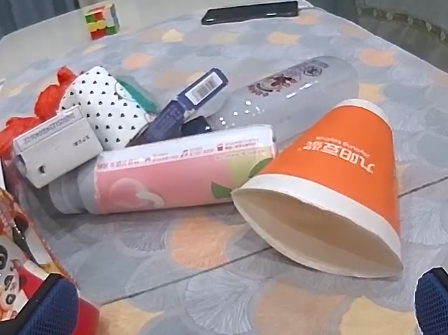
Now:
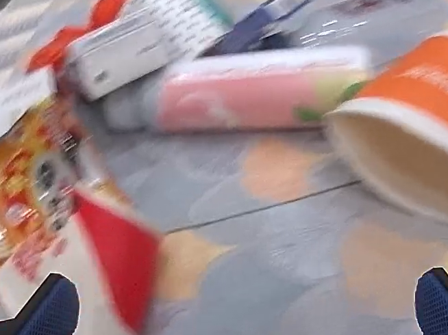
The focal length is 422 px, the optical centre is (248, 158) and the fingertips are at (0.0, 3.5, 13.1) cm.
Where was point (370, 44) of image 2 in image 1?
[278, 120]
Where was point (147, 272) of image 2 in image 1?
out of view
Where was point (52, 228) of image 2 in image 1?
[7, 301]
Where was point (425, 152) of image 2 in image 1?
[322, 218]
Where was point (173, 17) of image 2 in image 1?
[105, 108]
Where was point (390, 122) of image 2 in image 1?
[286, 195]
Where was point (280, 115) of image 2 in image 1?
[199, 194]
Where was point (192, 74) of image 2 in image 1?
[120, 162]
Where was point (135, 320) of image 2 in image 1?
out of view
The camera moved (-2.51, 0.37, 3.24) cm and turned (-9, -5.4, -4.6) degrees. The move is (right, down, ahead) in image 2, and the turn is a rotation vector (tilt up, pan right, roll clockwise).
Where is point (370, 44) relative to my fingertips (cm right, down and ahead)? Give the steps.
Match in image 1: (278, 120)
Lens distortion: too large to triangulate
Estimated depth: about 28.3 cm
Right of the camera: about 8.6 cm
Down from the camera: about -8.2 cm
Offset = (right, down, depth) - fingertips = (8.6, -8.2, 28.3) - (0.0, 3.5, 13.1) = (8.6, -11.7, 15.2) cm
Between the fingers? no
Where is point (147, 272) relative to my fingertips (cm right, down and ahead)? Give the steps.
Match in image 1: out of view, so can't triangulate
Estimated depth: about 17.7 cm
Right of the camera: about -4.4 cm
Down from the camera: about 5.0 cm
Offset = (right, down, depth) - fingertips = (-4.4, 5.0, 17.7) - (0.0, 3.5, 13.1) = (-4.4, 1.5, 4.6) cm
Between the fingers? no
